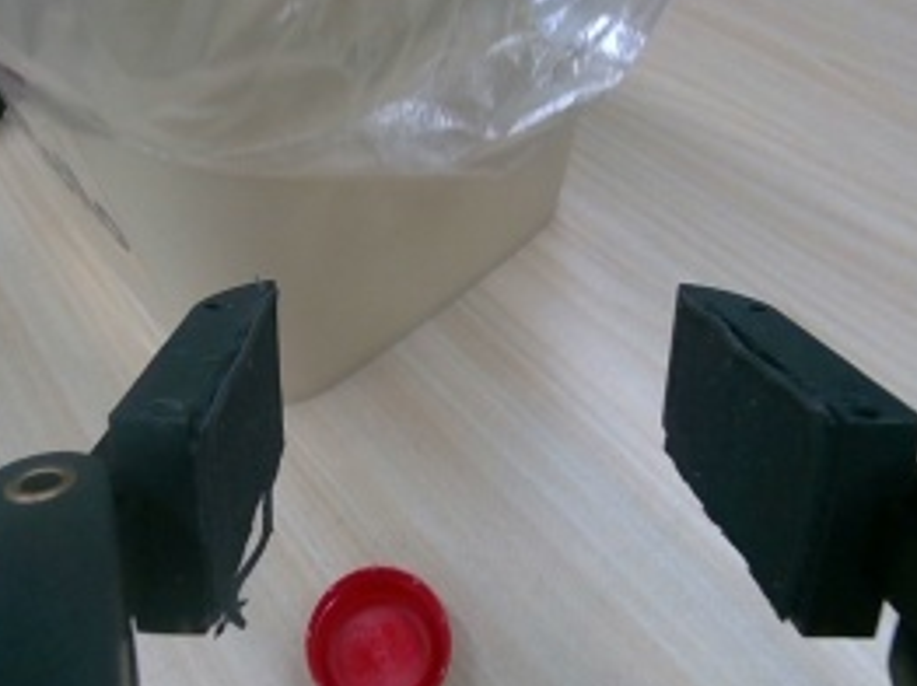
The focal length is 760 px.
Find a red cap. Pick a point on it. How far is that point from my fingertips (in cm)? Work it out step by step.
Where the fingertips would meet: pixel (468, 330), depth ≈ 11.2 cm
Red cap: pixel (379, 628), depth ≈ 18.0 cm
Ahead = object depth - fingertip depth = 18.0 - 11.2 = 6.8 cm
Right of the fingertips ≈ -1.6 cm
Down from the fingertips ≈ 7.5 cm
Total distance = sqrt(ahead^2 + right^2 + down^2) = sqrt(6.8^2 + (-1.6)^2 + 7.5^2) = 10.2 cm
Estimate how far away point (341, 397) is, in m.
0.224
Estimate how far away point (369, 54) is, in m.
0.143
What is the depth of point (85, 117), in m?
0.142
